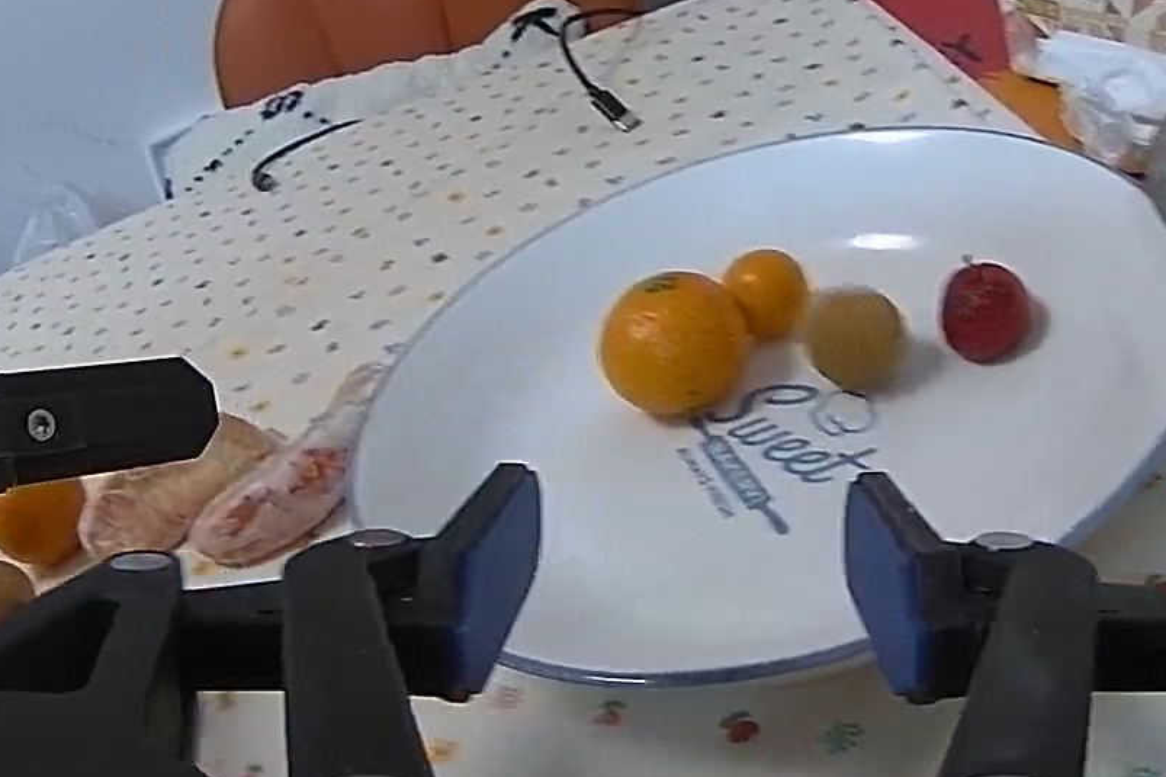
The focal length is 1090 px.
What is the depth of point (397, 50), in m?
1.07
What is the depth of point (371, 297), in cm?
42.8
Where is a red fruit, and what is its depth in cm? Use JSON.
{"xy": [986, 310], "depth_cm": 26.3}
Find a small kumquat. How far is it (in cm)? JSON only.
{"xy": [765, 291], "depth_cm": 29.7}
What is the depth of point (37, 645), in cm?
7.1
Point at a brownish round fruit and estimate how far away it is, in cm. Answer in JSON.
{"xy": [857, 337], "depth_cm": 27.1}
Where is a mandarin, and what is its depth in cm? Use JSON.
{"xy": [671, 342], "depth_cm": 27.5}
